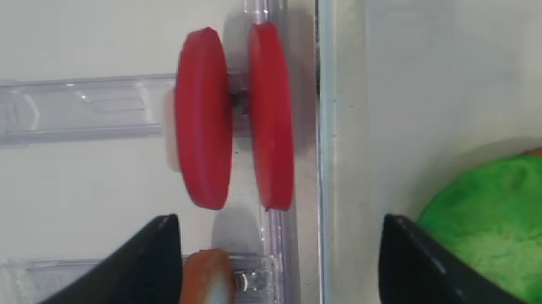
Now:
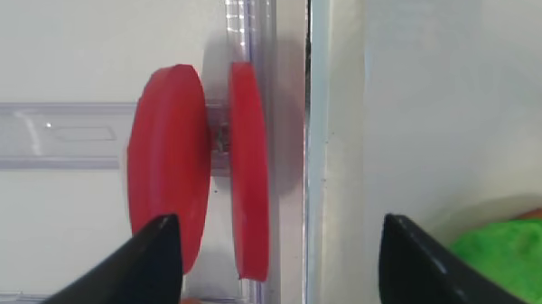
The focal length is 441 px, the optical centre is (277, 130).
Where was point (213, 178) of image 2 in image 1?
[235, 139]
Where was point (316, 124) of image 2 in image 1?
[325, 85]
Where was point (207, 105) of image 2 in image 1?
[228, 72]
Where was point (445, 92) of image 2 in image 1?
[438, 49]
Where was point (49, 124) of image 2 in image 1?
[85, 98]
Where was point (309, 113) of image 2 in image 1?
[318, 75]
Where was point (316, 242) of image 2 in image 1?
[329, 194]
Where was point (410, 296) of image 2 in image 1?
on the gripper
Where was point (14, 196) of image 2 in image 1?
[55, 166]
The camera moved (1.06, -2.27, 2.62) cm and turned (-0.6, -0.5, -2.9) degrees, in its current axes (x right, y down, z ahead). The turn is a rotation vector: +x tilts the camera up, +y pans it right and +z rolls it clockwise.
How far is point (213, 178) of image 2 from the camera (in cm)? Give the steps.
Match in image 1: (235, 139)
Lens distortion: small
Without the rotation = (235, 139) rotated by (0.6, 0.5, 2.9) degrees = (239, 132)
Shift in y = 132 - 178 = -46 px
Pixels from centre = 132 - 130 = 2 px
Depth = (focal length * move down - pixels from centre * move ahead) / shift = (441 * (-2.27) - 2 * 2.62) / (-46) = (-1001.07 - 5.24) / (-46) = -1006.31 / (-46) = 21.9 cm
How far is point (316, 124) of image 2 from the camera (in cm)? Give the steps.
Match in image 1: (325, 85)
Lens distortion: small
Without the rotation = (325, 85) rotated by (0.6, 0.5, 2.9) degrees = (331, 83)
Shift in y = 83 - 124 = -41 px
Pixels from centre = 83 - 130 = -47 px
Depth = (focal length * move down - pixels from centre * move ahead) / shift = (441 * (-2.27) - (-47) * 2.62) / (-41) = (-1001.07 - (-123.14)) / (-41) = -877.93 / (-41) = 21.4 cm
